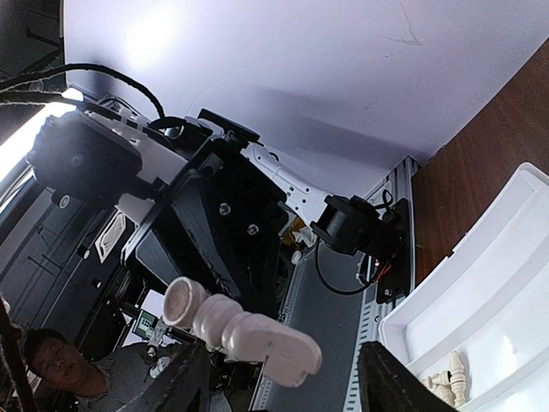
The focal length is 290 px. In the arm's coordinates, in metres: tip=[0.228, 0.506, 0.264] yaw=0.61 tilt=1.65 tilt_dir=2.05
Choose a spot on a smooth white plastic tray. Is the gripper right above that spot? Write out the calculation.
Smooth white plastic tray: pixel (481, 306)
Where the gripper would land: (283, 359)
Gap right in the picture ≈ 0.029 m
Gap up in the picture ≈ 0.117 m
Picture right, in the arm's axes = (cos(yaw), sin(yaw)) = (cos(0.61), sin(0.61)) = (0.820, 0.573)
Picture up, in the arm's axes = (-sin(yaw), cos(yaw)) = (-0.573, 0.820)
Move = gap right · picture right + gap up · picture up = 0.029 · (0.820, 0.573) + 0.117 · (-0.573, 0.820) = (-0.043, 0.113) m
New position = tip + move = (0.228, 0.506) + (-0.043, 0.113) = (0.185, 0.619) m
Distance to move = √((-0.043)² + 0.113²) = 0.121 m
Lined up (within 0.02 m)? 0.121 ≥ 0.02, so no
